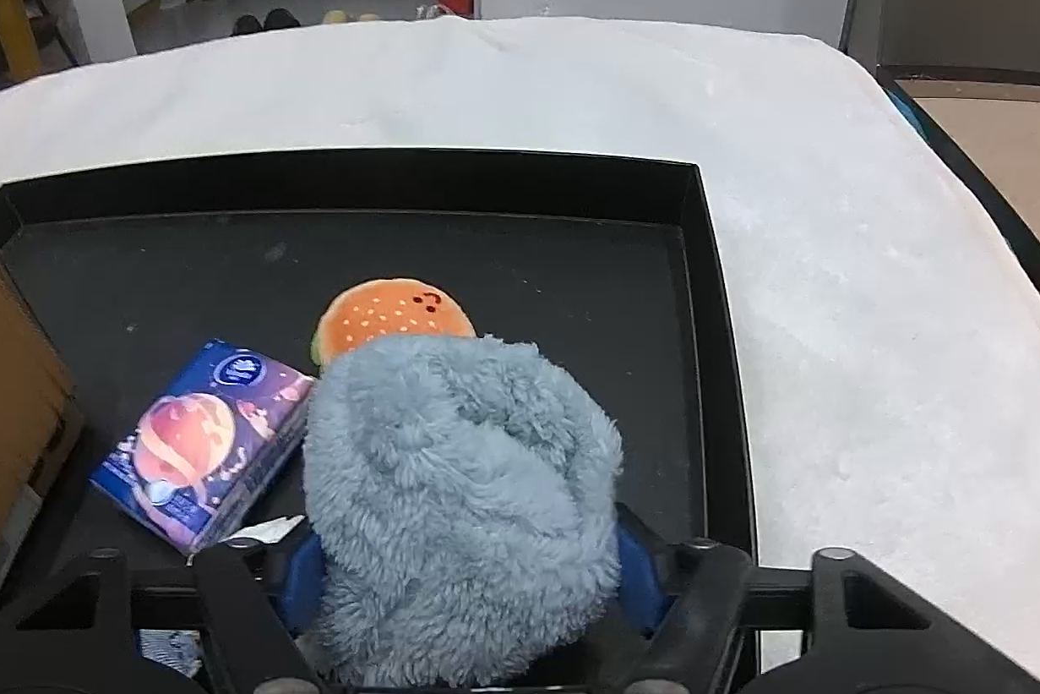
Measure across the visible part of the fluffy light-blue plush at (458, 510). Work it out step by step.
True span ≈ 5.7 cm
Endpoints: (308, 510), (613, 510)
Span in the image = 613 − 308 = 305 px
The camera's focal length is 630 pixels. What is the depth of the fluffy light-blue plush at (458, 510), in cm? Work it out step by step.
Depth = focal length × true span ÷ span in the image = 630 × 5.7 ÷ 305 = 11.8 cm
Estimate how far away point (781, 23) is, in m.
1.273
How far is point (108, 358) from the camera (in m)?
0.252
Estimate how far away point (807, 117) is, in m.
0.378
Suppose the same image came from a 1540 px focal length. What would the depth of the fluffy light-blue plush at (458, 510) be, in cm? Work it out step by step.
Depth = focal length × true span ÷ span in the image = 1540 × 5.7 ÷ 305 = 28.8 cm
